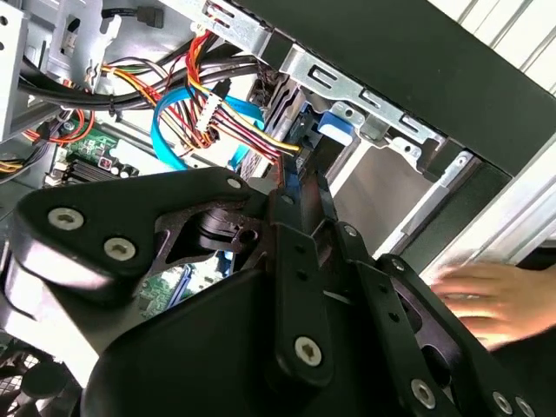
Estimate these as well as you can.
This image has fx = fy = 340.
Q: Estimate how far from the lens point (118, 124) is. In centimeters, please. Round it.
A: 31
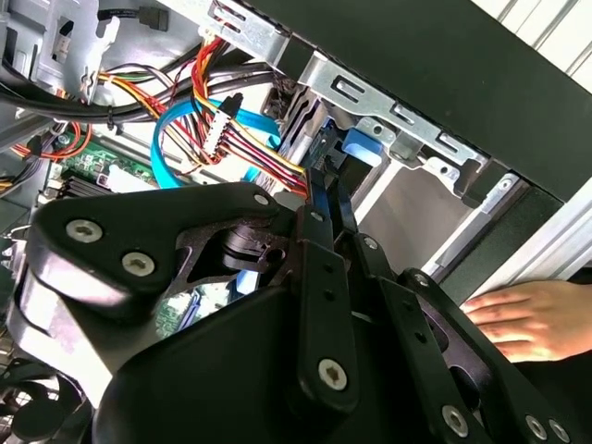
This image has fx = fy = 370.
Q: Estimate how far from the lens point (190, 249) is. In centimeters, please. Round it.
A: 9
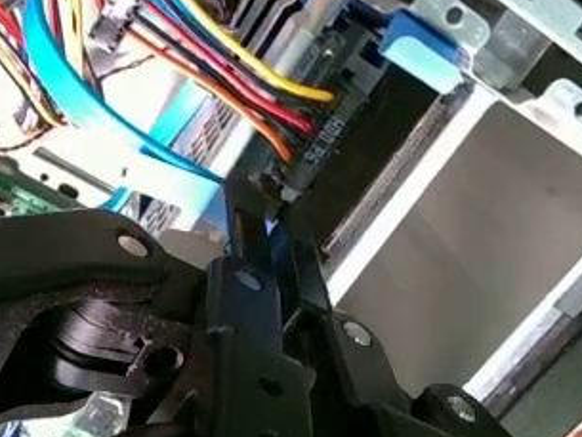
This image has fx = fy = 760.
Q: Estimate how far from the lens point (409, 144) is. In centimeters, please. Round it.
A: 17
